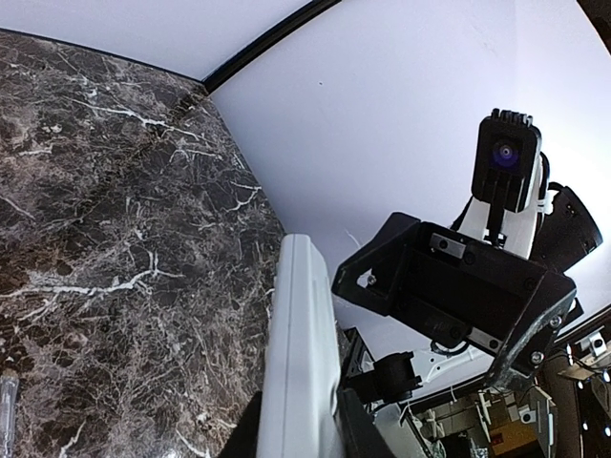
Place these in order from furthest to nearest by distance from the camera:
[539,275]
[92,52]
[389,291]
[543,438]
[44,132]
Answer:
[543,438] → [92,52] → [44,132] → [389,291] → [539,275]

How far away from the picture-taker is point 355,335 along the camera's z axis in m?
0.771

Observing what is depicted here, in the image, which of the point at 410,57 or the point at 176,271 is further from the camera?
the point at 410,57

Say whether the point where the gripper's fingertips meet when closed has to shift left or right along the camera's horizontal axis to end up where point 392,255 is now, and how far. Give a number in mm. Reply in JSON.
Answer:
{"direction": "right", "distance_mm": 54}

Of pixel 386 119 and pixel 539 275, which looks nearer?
pixel 539 275

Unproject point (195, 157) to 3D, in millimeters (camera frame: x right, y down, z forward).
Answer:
(-176, -124, 537)

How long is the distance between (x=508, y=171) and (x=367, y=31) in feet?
2.164

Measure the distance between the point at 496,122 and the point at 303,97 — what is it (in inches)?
25.26

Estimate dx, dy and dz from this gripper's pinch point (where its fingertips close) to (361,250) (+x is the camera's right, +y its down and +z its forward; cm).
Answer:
(3.0, -4.4, 7.0)

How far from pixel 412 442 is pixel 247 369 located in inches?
25.88

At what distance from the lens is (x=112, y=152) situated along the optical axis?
0.368 metres

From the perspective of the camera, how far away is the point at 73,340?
22.5 centimetres

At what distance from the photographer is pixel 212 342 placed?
0.373 meters

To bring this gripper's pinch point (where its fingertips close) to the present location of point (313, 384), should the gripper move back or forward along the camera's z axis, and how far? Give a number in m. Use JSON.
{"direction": "back", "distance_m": 0.017}

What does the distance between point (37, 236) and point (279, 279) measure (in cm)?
25.8

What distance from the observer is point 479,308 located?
0.562 ft

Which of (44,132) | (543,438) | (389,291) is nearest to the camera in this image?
(389,291)

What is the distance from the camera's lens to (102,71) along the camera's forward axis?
0.407 metres

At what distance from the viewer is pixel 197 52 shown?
2.054 feet

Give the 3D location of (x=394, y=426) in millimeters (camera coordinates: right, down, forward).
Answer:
(243, 491, 697)

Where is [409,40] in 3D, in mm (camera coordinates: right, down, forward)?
(251, -428, 626)

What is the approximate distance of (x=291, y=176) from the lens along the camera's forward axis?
0.770 m

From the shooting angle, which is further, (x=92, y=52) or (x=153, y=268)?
(x=92, y=52)

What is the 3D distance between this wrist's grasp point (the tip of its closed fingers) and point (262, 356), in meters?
0.374

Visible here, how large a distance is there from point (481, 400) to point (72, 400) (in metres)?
4.468

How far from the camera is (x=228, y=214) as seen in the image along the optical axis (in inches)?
21.56

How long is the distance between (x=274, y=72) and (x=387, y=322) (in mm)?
676
